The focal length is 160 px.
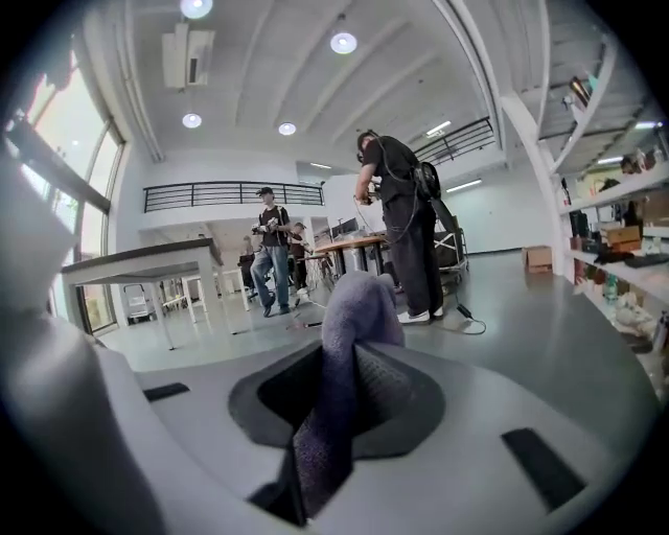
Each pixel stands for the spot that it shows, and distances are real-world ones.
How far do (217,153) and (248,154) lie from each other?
107.3 cm

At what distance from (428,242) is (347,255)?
1871 millimetres

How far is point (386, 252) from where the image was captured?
2103 millimetres

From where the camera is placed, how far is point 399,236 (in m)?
1.053

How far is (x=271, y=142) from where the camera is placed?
16.029ft

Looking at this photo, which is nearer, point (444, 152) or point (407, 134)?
point (444, 152)

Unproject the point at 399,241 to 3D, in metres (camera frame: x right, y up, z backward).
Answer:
(0.461, 0.155, -1.070)

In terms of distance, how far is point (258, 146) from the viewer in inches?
184.34

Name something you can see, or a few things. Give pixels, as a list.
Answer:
- cloth [361,303]

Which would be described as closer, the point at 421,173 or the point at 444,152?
the point at 421,173

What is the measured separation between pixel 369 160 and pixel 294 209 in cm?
484.7

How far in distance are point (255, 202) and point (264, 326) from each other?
183.44 inches

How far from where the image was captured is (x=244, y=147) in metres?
4.421

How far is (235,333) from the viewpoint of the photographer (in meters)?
1.448

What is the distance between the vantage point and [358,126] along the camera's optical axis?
4.994 metres

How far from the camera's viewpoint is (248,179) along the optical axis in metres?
4.676

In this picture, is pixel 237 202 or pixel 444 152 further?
pixel 237 202

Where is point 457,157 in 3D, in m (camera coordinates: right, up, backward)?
(3.306, 2.878, -3.142)
